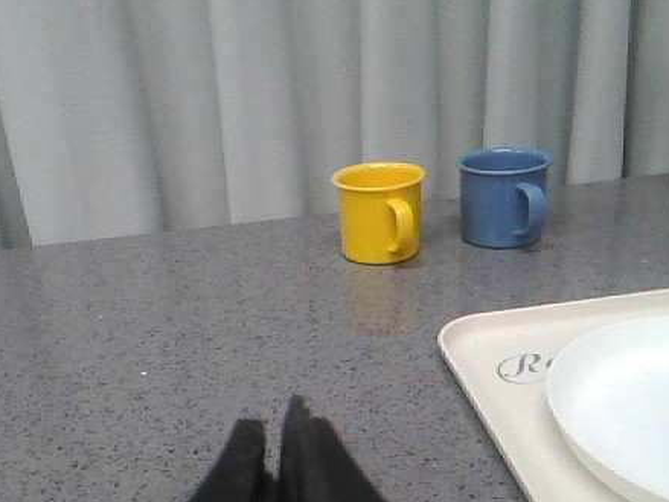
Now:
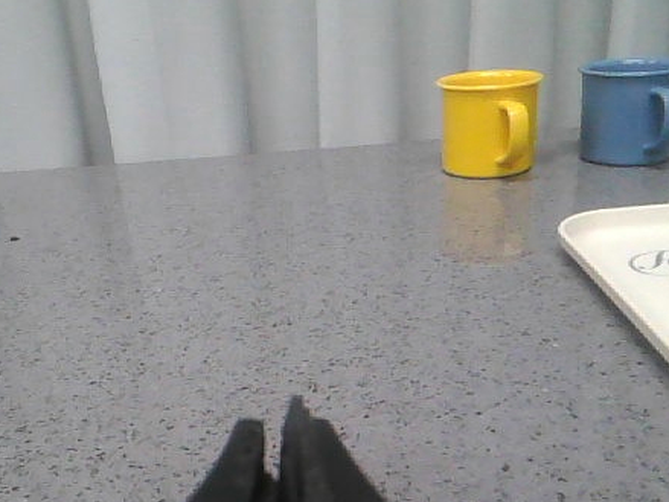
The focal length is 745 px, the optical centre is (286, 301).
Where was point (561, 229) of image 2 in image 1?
[440, 338]
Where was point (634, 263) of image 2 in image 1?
[501, 370]
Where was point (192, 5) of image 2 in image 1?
[102, 97]
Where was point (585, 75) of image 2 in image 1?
[461, 170]
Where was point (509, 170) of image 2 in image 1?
[400, 257]
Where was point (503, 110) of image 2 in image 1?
[391, 209]
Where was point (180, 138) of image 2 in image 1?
[95, 217]
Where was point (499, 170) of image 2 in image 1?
[391, 257]
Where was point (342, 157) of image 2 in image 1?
[251, 235]
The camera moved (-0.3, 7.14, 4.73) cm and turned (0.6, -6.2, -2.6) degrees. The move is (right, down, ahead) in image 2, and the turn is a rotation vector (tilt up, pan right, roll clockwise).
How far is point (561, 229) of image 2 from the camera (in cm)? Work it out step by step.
Same point in image 1: (440, 338)
Lens distortion: small
With the camera's turn undone = (440, 338) rotated by (-0.6, 6.2, 2.6) degrees = (524, 356)
Parallax in y = 356 − 229 = 127 px
Pixels from centre = 356 − 301 = 55 px
Depth = (focal length × move down − pixels from centre × move ahead) / parallax = (745 × 7.14 − 55 × 4.73) / 127 = (5319.3 − 260.15) / 127 = 5059.15 / 127 = 39.8 cm
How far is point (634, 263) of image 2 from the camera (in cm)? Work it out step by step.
Same point in image 1: (501, 370)
Lens distortion: small
With the camera's turn undone = (501, 370) rotated by (-0.6, 6.2, 2.6) degrees = (588, 393)
Parallax in y = 393 − 263 = 130 px
Pixels from centre = 393 − 301 = 92 px
Depth = (focal length × move down − pixels from centre × move ahead) / parallax = (745 × 7.14 − 92 × 4.73) / 130 = (5319.3 − 435.16) / 130 = 4884.14 / 130 = 37.6 cm
